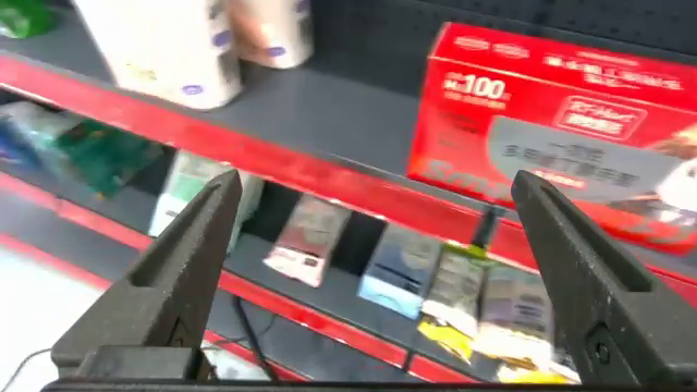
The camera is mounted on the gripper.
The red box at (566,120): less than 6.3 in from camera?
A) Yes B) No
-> B
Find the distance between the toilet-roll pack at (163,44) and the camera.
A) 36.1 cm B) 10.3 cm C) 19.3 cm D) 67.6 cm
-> A
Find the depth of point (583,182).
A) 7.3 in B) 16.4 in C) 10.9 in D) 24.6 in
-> C
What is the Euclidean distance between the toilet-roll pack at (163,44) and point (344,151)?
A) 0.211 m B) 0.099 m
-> A
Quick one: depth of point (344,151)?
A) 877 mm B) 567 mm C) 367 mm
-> C
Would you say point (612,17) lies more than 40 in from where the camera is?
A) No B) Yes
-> A
